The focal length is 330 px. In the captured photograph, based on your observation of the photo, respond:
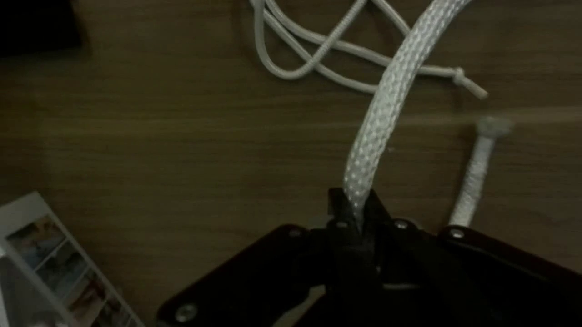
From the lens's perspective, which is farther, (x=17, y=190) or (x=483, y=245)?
(x=17, y=190)

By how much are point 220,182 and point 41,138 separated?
0.509 feet

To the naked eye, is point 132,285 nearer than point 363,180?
No

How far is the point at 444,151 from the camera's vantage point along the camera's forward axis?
0.279 m

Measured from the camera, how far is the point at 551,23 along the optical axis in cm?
24.9

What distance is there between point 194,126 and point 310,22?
0.409ft

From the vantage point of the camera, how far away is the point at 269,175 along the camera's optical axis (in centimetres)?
29.0

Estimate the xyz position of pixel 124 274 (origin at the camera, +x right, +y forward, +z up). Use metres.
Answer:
(-0.160, 0.318, -0.105)

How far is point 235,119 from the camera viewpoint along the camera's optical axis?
27.6 centimetres

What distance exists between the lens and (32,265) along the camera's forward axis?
264mm

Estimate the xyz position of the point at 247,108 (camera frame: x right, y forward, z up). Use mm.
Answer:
(-37, 273, 47)

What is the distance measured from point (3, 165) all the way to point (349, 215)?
1.027 feet

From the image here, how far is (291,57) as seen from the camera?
26.0cm

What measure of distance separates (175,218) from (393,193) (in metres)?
0.197

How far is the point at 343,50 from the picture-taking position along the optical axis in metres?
0.255

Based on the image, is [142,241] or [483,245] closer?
[483,245]

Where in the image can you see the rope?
(386,100)

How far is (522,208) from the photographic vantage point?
0.293 metres
